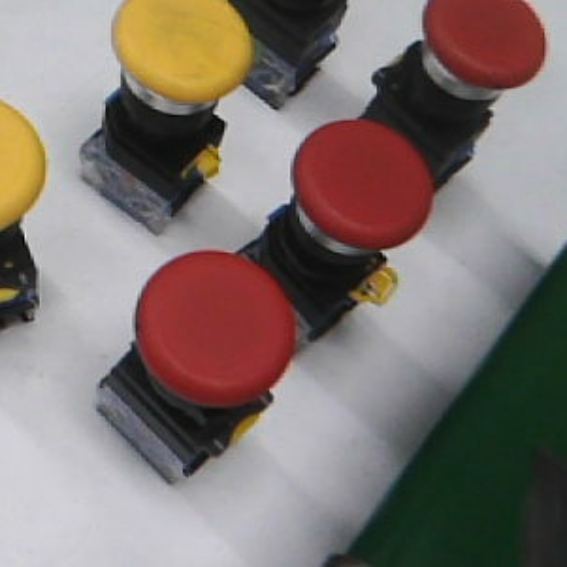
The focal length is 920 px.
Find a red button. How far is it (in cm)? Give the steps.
Location: (213, 315)
Endpoints: (136, 328), (294, 328)
Apparent size = 294 - 136 = 158 px
Actual size ≈ 3.7 cm
Depth = focal length · actual size / apparent size = 920 · 3.7 / 158 = 21.5 cm
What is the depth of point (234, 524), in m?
0.273
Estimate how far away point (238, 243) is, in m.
0.311
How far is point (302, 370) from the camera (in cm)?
29.8
